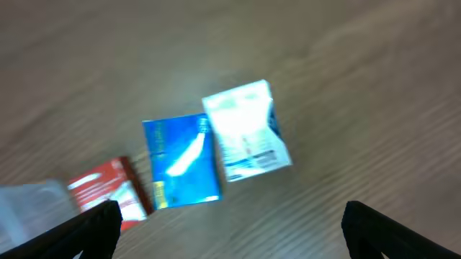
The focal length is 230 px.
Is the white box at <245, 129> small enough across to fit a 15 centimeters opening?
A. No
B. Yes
B.
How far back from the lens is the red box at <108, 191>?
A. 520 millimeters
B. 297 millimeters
B.
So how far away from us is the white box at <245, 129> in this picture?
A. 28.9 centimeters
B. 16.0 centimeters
A.
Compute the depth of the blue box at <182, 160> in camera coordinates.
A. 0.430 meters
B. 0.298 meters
B.
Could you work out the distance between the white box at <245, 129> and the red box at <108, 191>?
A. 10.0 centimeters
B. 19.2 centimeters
B.
